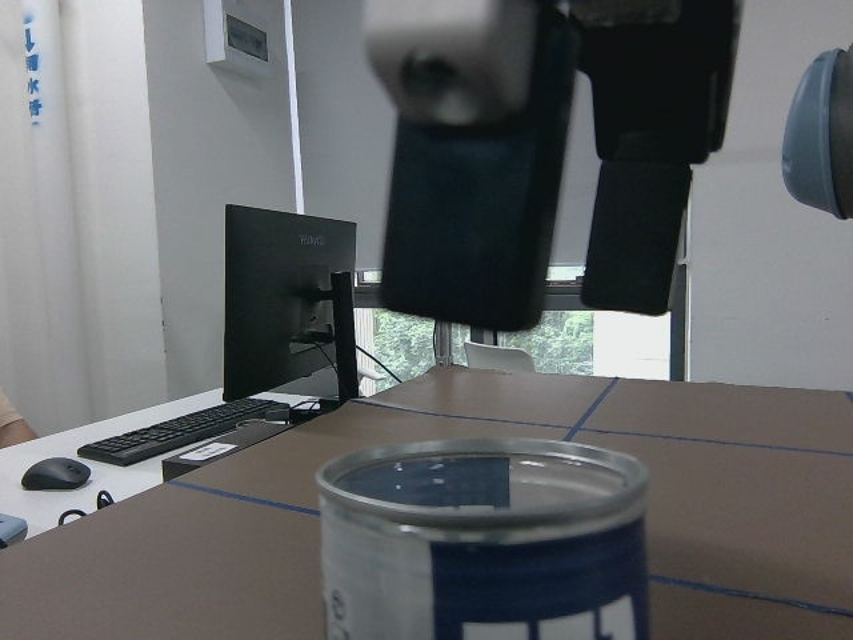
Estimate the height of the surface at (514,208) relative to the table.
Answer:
26.8 cm
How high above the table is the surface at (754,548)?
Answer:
0.0 cm
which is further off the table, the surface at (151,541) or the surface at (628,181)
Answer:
the surface at (628,181)
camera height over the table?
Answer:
26.3 cm
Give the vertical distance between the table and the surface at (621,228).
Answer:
26.8 cm
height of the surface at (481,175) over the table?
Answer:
27.3 cm
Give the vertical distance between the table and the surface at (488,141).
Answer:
27.7 cm
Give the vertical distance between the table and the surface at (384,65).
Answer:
28.5 cm
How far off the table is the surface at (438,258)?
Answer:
26.3 cm
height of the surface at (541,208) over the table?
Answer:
26.8 cm
